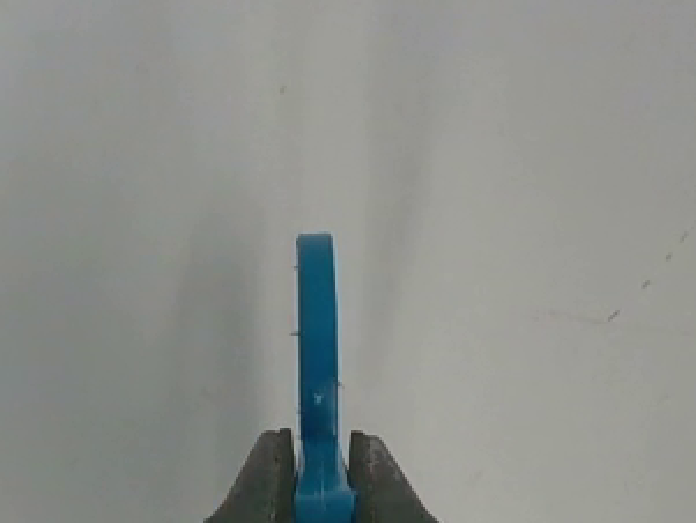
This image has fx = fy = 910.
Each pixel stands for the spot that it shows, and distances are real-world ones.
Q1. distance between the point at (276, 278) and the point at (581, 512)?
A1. 148 millimeters

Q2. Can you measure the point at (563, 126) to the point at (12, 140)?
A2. 227 millimeters

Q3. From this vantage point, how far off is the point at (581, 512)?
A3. 337 millimeters

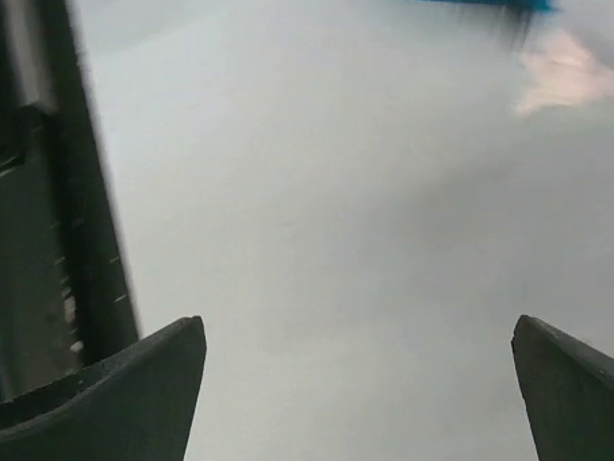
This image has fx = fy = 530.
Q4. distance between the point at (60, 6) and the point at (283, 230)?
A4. 249 millimeters

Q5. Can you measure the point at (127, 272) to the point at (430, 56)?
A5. 234 millimeters

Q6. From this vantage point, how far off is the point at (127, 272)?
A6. 346 millimeters

